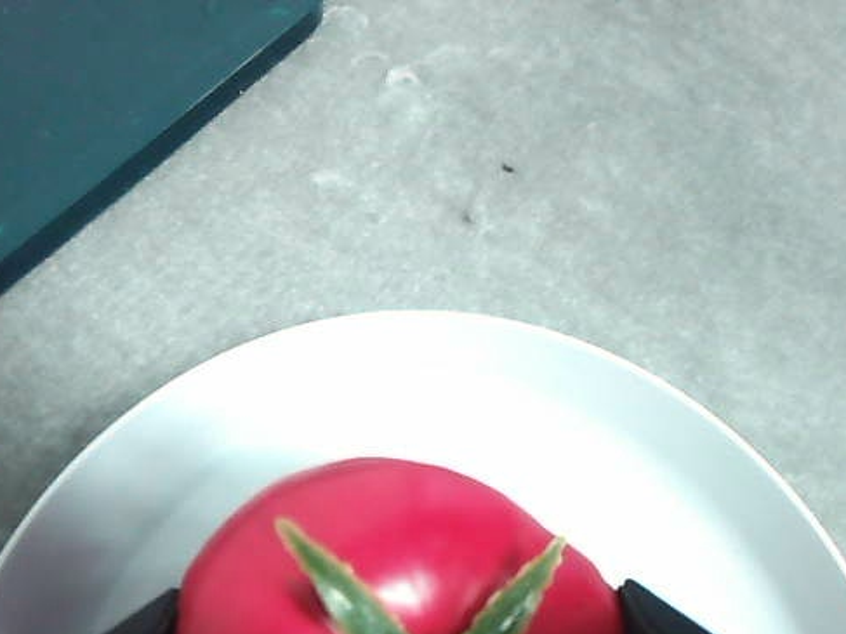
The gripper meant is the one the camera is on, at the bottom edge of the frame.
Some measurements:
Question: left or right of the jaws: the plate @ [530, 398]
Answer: Right

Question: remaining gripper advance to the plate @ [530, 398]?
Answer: 8.2 cm

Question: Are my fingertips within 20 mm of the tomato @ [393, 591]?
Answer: Yep

